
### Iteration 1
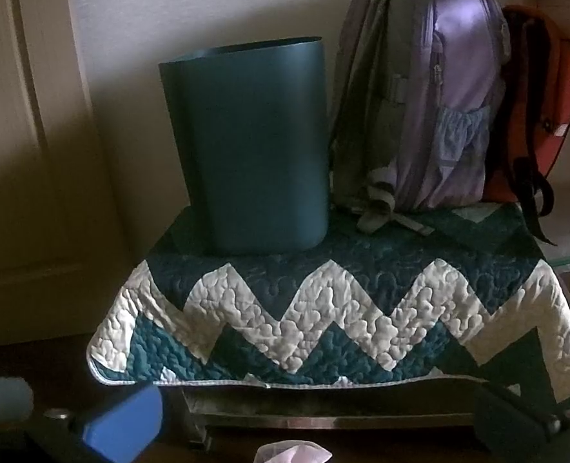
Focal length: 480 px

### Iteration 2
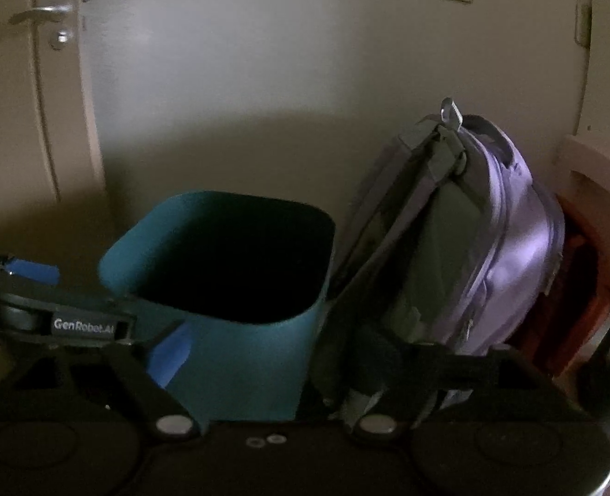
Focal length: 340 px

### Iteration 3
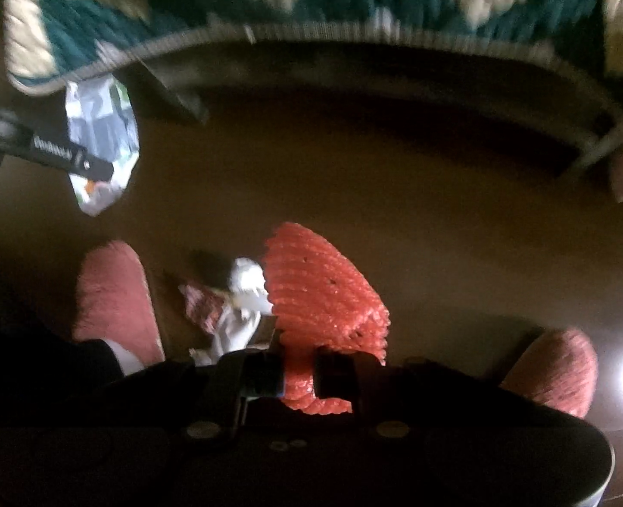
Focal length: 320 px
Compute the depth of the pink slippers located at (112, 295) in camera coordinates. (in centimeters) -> 35.9
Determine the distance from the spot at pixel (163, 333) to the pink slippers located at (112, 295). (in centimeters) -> 9.3
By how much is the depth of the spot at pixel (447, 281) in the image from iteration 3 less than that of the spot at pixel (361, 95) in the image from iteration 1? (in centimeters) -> 39.3
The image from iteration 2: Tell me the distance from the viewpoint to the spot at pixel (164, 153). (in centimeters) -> 67.4
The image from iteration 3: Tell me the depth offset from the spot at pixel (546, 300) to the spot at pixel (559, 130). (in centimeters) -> -7.2
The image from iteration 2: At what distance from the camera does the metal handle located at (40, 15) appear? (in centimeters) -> 40.5
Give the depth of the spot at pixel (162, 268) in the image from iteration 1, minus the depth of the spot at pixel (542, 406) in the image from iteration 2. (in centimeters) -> 62.0
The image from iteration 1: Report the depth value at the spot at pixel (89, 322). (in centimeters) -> 120.8
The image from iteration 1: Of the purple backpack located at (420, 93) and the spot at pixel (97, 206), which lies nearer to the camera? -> purple backpack located at (420, 93)
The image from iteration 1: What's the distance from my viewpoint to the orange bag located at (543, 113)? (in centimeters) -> 63.1
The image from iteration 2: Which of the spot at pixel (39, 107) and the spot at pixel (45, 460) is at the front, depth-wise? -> spot at pixel (45, 460)
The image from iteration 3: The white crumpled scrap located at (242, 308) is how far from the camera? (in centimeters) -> 37.1
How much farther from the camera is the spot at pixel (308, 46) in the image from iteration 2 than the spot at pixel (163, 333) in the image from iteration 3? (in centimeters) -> 10.0
